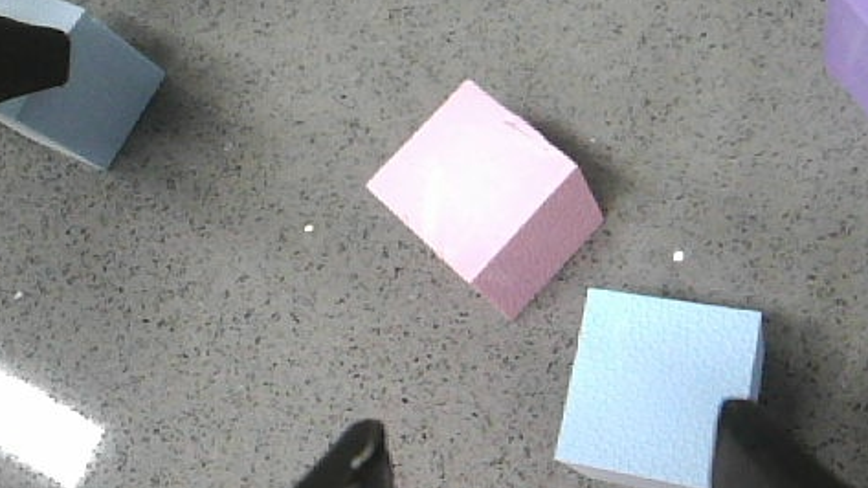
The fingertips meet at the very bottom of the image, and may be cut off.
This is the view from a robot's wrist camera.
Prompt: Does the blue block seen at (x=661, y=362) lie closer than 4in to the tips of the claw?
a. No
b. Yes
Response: a.

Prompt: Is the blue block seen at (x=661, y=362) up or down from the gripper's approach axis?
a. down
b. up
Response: a.

